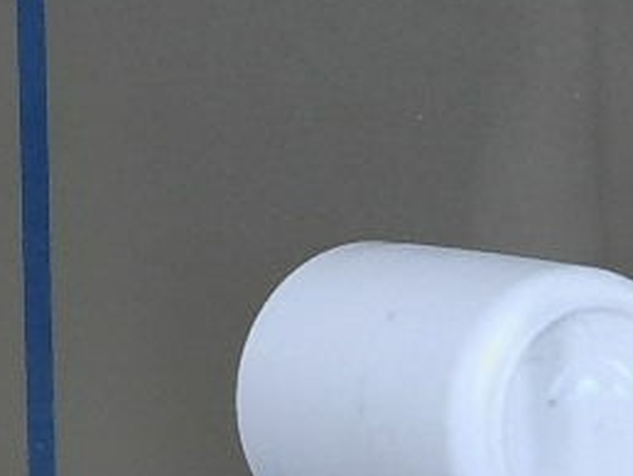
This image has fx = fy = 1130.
depth check: the spot at (312, 357) beyond the spot at (199, 420)? Answer yes or no. no
The spot at (312, 357) to the spot at (170, 121), how far? Use centimeters. A rough figure will do. I get 15 cm.
Tell me if the spot at (170, 121) is nearer to the camera than 80 cm. Answer yes or no. yes
the depth at the spot at (25, 283)? Use centimeters. A rough figure will do. I'd estimate 37 cm.
how far is it the spot at (25, 283) to the spot at (609, 109)
Use centimeters. A rough figure will do. 20 cm or so.
